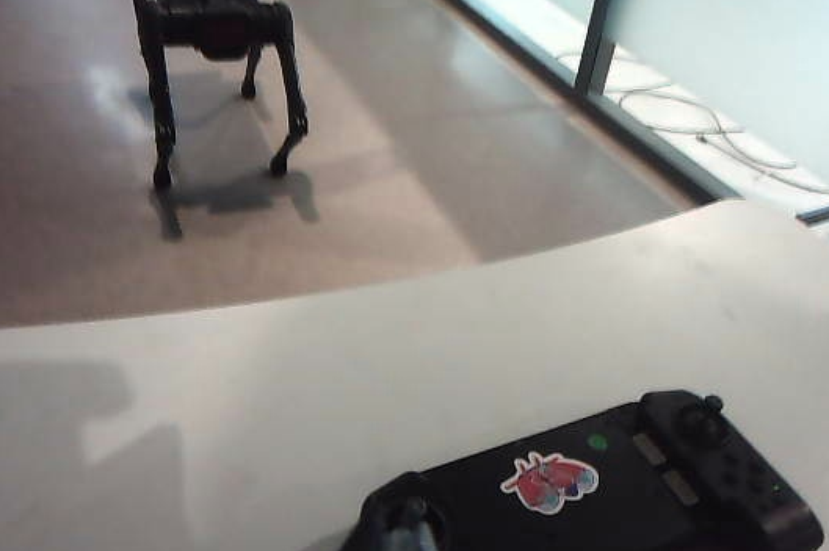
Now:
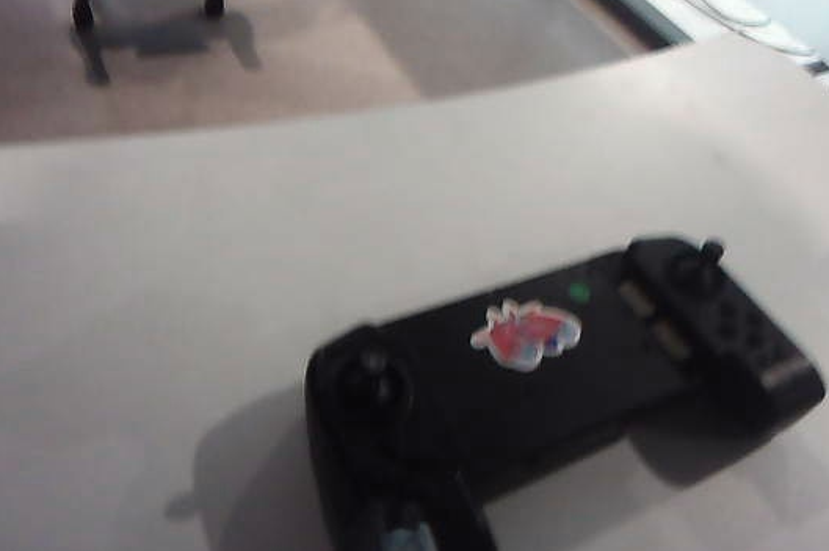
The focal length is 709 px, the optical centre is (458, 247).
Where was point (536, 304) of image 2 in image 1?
[559, 453]
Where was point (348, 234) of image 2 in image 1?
[396, 389]
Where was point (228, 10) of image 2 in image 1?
[290, 169]
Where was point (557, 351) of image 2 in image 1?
[577, 496]
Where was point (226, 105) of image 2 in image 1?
[285, 255]
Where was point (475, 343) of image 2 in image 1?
[505, 488]
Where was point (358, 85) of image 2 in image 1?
[406, 233]
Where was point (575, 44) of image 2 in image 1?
[611, 190]
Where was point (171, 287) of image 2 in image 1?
[247, 439]
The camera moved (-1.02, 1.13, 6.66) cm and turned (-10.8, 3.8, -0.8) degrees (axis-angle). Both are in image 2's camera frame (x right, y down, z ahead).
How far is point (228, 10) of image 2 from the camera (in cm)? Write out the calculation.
Match in image 1: (290, 169)
Lens distortion: small
Without the rotation = (290, 169) rotated by (10.8, -3.8, 0.8) degrees = (234, 23)
Parallax in y = 23 - 10 = 13 px
Pixels from centre = 23 - 247 = -224 px
Depth = (focal length · move down - pixels from centre · move ahead) / parallax = (709 · 1.13 - (-224) · 6.66) / 13 = (801.17 - (-1491.84)) / 13 = 2293.01 / 13 = 176.4 cm
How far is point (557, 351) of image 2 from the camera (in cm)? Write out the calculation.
Match in image 1: (577, 496)
Lens distortion: small
Without the rotation = (577, 496) rotated by (10.8, -3.8, 0.8) degrees = (522, 353)
Parallax in x = 522 - 557 = -35 px
Pixels from centre = 522 - 458 = 64 px
Depth = (focal length · move right - pixels from centre · move ahead) / parallax = (709 · (-1.02) - 64 · 6.66) / (-35) = (-723.18 - 426.24) / (-35) = -1149.42 / (-35) = 32.8 cm
